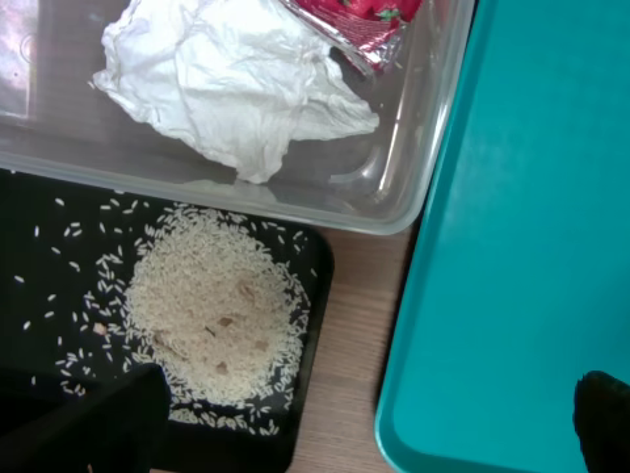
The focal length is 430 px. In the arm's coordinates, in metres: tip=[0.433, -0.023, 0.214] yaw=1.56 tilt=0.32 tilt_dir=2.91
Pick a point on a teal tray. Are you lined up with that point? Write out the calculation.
Teal tray: pixel (616, 111)
Where the gripper would land: (351, 242)
Error right in the image ~ 0.191 m
Error up in the image ~ 0.096 m
Image right, in the arm's axes = (cos(yaw), sin(yaw)) = (cos(1.56), sin(1.56)) = (0.011, 1.000)
Image up, in the arm's axes = (-sin(yaw), cos(yaw)) = (-1.000, 0.011)
Move = error right * image right + error up * image up = 0.191 * (0.011, 1.000) + 0.096 * (-1.000, 0.011) = (-0.094, 0.192) m
Target = tip + move = (0.433, -0.023) + (-0.094, 0.192) = (0.339, 0.169) m
Length of the move = sqrt((-0.094)**2 + 0.192**2) = 0.214 m
Lined up (within 0.02 m)? 0.214 >= 0.02, so no
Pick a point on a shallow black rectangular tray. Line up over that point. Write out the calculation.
Shallow black rectangular tray: pixel (3, 354)
Where the gripper would land: (351, 242)
Error right in the image ~ -0.254 m
Error up in the image ~ -0.082 m
Image right, in the arm's axes = (cos(yaw), sin(yaw)) = (cos(1.56), sin(1.56)) = (0.011, 1.000)
Image up, in the arm's axes = (-sin(yaw), cos(yaw)) = (-1.000, 0.011)
Move = error right * image right + error up * image up = -0.254 * (0.011, 1.000) + (-0.082) * (-1.000, 0.011) = (0.079, -0.255) m
Target = tip + move = (0.433, -0.023) + (0.079, -0.255) = (0.512, -0.278) m
Length of the move = sqrt(0.079**2 + (-0.255)**2) = 0.267 m
Lined up before moving (within 0.02 m)? 0.267 >= 0.02, so no
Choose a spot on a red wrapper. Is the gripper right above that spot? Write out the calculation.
Red wrapper: pixel (362, 24)
Where the gripper would land: (351, 242)
Error right in the image ~ 0.007 m
Error up in the image ~ 0.138 m
Image right, in the arm's axes = (cos(yaw), sin(yaw)) = (cos(1.56), sin(1.56)) = (0.011, 1.000)
Image up, in the arm's axes = (-sin(yaw), cos(yaw)) = (-1.000, 0.011)
Move = error right * image right + error up * image up = 0.007 * (0.011, 1.000) + 0.138 * (-1.000, 0.011) = (-0.138, 0.009) m
Target = tip + move = (0.433, -0.023) + (-0.138, 0.009) = (0.295, -0.014) m
Length of the move = sqrt((-0.138)**2 + 0.009**2) = 0.138 m
Lined up (within 0.02 m)? 0.138 >= 0.02, so no
